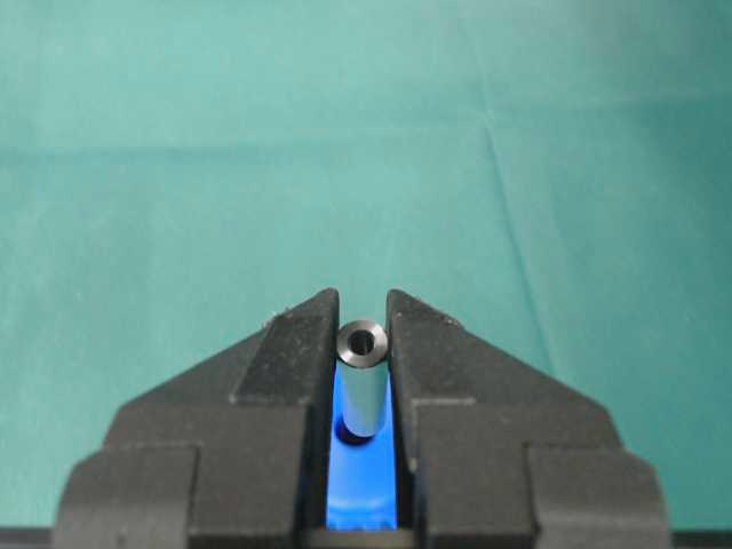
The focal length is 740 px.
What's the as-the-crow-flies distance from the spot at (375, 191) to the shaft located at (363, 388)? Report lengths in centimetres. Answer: 19.8
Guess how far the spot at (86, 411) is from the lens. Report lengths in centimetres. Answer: 28.2
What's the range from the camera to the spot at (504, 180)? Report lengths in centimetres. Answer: 34.5
